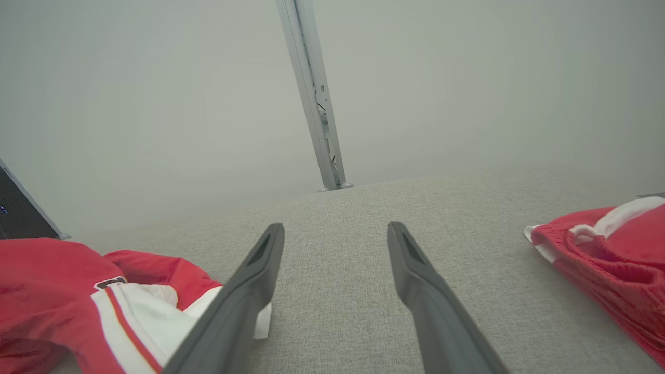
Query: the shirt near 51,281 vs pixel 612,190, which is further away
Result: pixel 612,190
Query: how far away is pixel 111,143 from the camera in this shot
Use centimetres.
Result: 71.5 cm
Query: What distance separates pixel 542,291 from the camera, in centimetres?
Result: 19.2 cm
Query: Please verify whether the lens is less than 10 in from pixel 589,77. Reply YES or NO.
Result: NO
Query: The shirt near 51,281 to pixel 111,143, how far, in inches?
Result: 28.0 in
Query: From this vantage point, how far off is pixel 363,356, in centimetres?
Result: 17.8 cm
